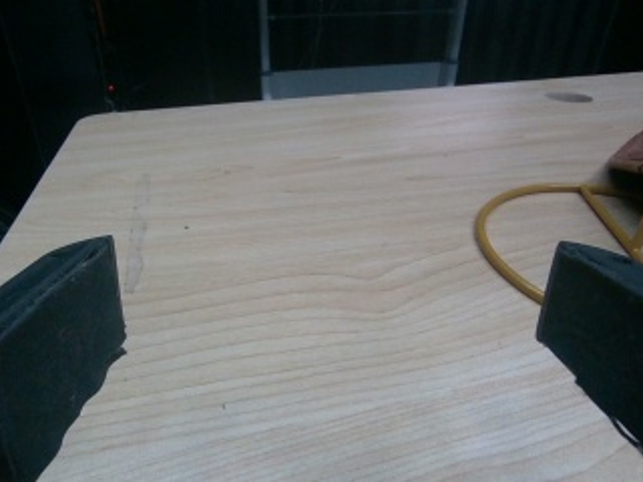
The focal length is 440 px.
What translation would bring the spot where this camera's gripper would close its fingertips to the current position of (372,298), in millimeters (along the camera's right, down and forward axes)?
(23, 20, 97)

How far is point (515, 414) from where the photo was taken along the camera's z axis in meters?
0.16

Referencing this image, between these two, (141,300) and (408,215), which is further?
(408,215)

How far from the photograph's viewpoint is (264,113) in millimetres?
473

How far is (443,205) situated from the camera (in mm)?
294

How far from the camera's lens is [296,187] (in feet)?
1.04

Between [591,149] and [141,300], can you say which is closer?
[141,300]

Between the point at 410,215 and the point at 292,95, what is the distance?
1.58 meters

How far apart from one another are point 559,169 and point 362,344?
0.823 ft

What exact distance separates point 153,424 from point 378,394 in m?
0.08

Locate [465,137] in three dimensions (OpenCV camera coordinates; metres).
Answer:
(0.131, -0.095, 0.410)

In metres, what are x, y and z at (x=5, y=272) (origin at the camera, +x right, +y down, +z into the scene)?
(-0.172, 0.017, 0.224)

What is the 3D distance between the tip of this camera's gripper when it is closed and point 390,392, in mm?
75

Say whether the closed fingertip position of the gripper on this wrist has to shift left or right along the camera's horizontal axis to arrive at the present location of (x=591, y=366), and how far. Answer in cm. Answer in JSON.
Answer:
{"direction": "right", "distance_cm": 4.9}

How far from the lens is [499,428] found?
0.503 feet

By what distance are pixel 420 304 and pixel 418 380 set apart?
0.05 m

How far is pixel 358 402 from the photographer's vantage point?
16.1 centimetres

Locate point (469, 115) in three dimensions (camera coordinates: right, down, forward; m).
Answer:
(0.153, -0.131, 0.467)

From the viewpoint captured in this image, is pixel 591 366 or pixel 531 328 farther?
pixel 531 328

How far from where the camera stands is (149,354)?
0.18m

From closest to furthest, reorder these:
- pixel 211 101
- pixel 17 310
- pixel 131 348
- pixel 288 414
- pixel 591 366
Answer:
pixel 17 310 → pixel 591 366 → pixel 288 414 → pixel 131 348 → pixel 211 101

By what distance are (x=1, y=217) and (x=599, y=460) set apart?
4.329 feet

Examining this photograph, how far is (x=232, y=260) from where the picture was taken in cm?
23.7

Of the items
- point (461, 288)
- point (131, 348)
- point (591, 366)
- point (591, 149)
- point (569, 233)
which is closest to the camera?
point (591, 366)

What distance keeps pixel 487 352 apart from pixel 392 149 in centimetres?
23.5

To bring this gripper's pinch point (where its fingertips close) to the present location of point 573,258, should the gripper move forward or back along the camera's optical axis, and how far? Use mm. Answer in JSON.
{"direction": "back", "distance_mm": 26}

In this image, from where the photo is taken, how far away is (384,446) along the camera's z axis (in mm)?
146
